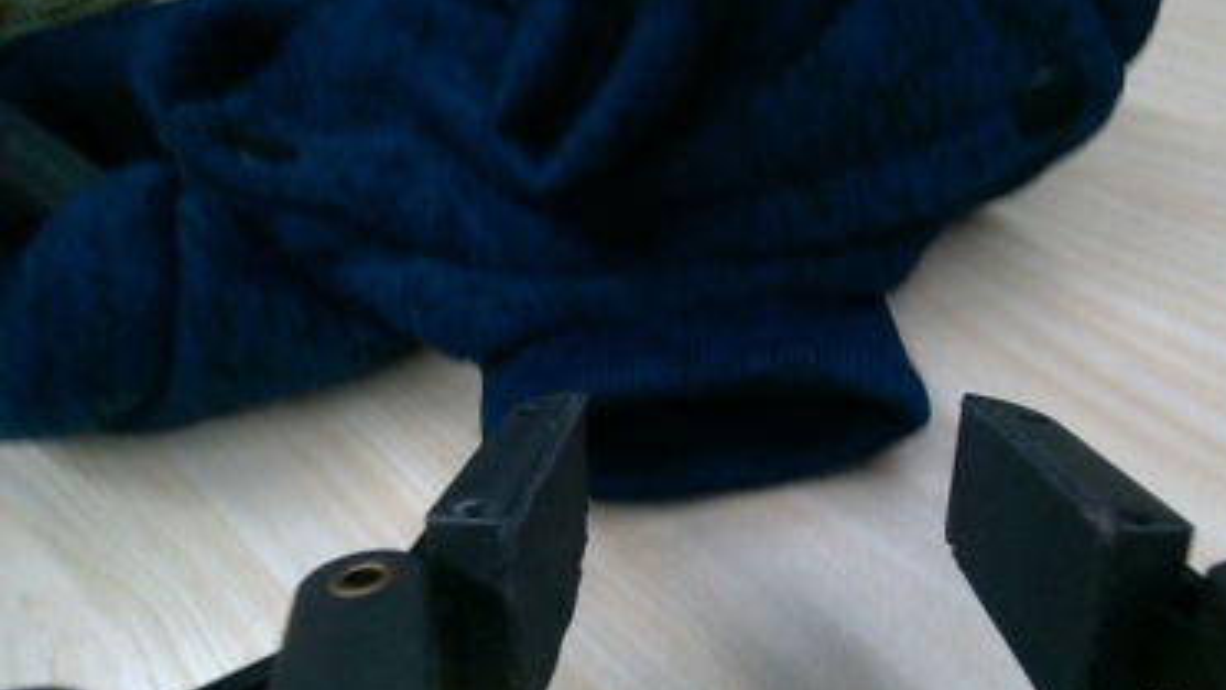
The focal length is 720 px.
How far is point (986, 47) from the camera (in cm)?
14.7
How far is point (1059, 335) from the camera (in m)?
0.18
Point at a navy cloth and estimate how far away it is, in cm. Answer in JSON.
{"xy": [609, 193], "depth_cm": 15.5}
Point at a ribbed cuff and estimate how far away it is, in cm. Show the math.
Position in the image: (745, 397)
Edges: (693, 311), (716, 491)
Span in pixels = √((716 - 693)² + (491 - 311)²) = 181 px
True span ≈ 4.0 cm
Distance from the camera = focal length · true span / span in pixels = 720 · 4.0 / 181 = 15.9 cm
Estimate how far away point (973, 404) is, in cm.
9.5
